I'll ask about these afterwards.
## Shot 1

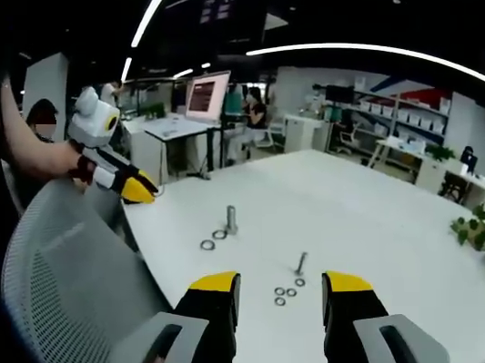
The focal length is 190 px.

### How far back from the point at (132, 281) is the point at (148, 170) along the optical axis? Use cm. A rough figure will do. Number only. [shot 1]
177

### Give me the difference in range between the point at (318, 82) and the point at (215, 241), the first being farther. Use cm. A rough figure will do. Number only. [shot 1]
442

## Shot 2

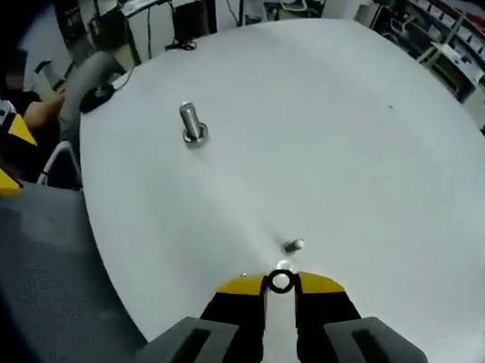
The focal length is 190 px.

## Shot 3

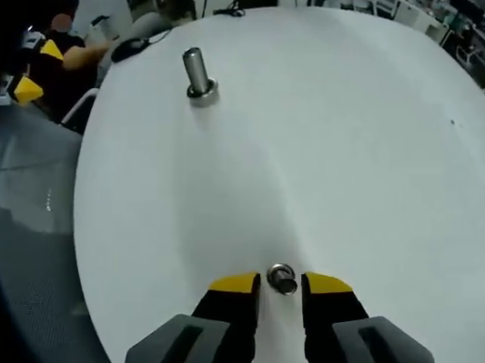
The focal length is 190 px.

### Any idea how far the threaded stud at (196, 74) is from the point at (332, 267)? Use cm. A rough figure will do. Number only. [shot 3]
21

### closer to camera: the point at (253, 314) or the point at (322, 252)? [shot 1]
point at (253, 314)

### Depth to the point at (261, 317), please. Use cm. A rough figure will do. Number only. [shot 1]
25

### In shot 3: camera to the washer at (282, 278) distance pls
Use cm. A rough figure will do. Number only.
12

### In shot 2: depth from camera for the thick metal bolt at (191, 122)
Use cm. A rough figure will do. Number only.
23

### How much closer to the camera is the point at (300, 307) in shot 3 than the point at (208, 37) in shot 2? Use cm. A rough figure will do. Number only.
31

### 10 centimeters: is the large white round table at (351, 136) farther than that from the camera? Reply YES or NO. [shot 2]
YES.

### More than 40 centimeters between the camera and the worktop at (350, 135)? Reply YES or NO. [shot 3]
NO.

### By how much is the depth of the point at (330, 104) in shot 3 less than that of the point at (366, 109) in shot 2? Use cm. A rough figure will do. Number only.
10

